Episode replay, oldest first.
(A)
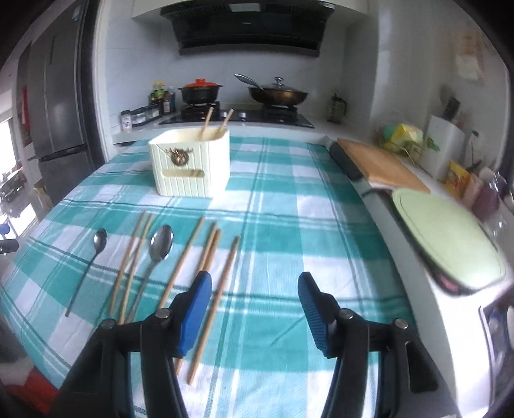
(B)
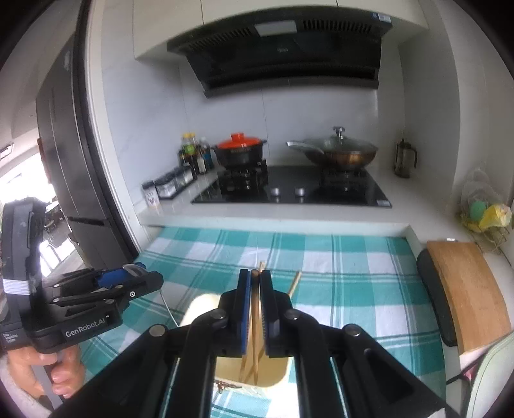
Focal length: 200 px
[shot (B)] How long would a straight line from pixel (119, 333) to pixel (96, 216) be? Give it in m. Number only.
0.741
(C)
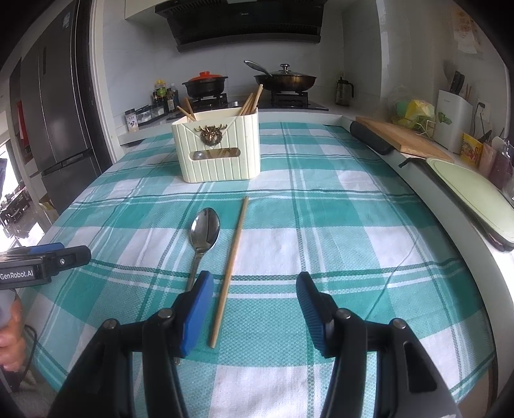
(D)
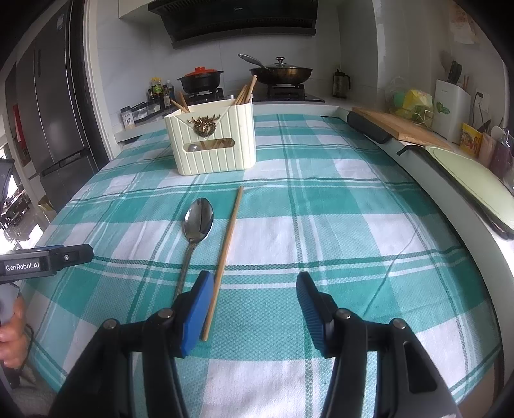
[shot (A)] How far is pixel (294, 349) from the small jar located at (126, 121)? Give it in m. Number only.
1.132
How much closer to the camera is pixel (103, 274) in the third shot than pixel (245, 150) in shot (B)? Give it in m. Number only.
0.546
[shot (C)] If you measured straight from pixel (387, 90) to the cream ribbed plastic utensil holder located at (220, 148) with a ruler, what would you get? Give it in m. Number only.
0.871
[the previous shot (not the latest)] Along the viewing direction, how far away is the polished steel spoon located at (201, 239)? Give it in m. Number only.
0.245
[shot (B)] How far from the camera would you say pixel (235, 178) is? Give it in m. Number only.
0.834
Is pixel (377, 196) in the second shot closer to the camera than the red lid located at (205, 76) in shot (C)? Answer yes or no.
Yes
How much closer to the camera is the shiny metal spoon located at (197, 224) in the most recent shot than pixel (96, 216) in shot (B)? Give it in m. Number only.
0.557
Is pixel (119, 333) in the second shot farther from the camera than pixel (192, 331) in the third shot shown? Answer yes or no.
Yes
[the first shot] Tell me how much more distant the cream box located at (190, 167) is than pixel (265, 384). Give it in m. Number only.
0.213
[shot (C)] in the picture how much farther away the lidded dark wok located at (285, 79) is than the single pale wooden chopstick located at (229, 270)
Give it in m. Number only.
0.512
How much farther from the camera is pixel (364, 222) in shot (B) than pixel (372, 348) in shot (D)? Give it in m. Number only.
0.453
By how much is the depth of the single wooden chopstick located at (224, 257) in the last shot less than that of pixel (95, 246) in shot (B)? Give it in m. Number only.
0.805
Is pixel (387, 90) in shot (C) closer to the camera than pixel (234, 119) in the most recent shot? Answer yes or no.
No
